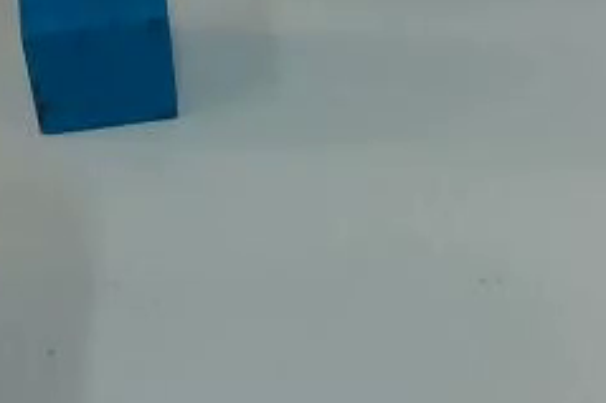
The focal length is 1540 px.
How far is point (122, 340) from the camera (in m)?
0.48
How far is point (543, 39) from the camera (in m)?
0.56
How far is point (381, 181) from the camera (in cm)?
51.5
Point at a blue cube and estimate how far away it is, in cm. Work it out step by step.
Location: (97, 36)
Endpoints: (24, 37), (167, 19)
Size in the image = sqrt((167 - 24)^2 + (37 - 19)^2) = 144 px
True size: about 4.7 cm
Distance = focal length * true size / size in the image = 1540 * 4.7 / 144 = 50.3 cm
